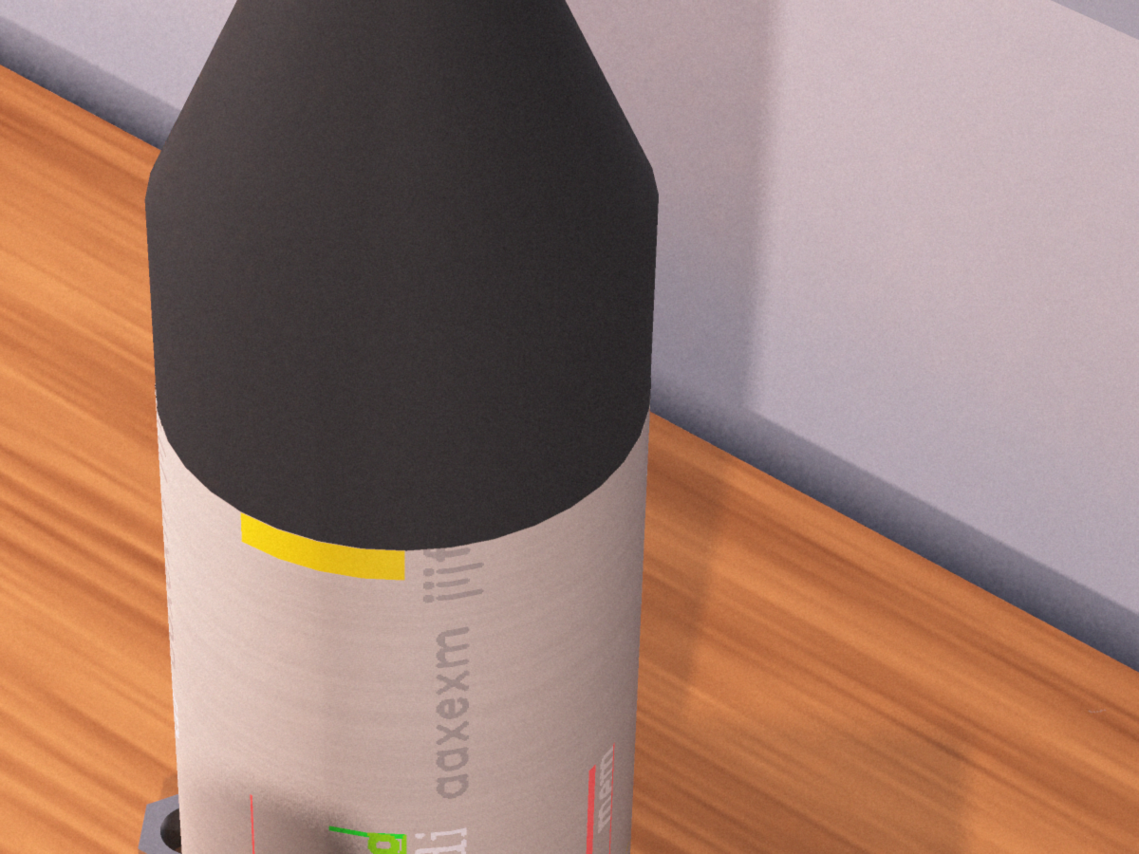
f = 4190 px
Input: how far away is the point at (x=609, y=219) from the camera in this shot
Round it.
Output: 0.60 m
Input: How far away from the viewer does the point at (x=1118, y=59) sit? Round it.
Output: 0.79 m
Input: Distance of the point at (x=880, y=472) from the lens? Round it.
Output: 0.89 m
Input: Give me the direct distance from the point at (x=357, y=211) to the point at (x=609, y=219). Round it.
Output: 0.04 m
